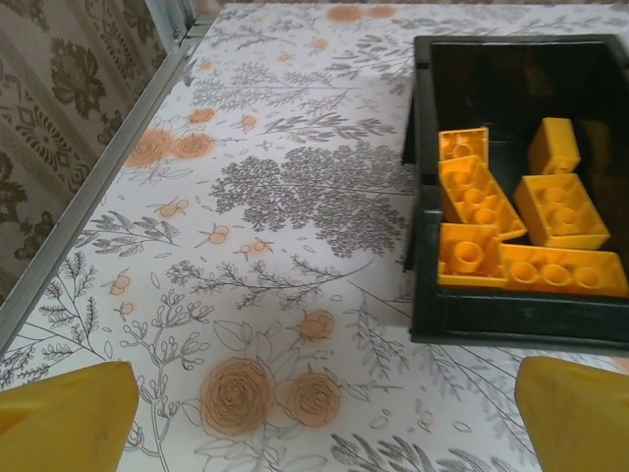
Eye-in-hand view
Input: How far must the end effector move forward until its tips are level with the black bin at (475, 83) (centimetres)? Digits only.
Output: 20.1
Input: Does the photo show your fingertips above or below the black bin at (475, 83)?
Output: below
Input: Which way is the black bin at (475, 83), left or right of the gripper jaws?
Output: right
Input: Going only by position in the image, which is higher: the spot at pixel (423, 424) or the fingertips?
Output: the fingertips
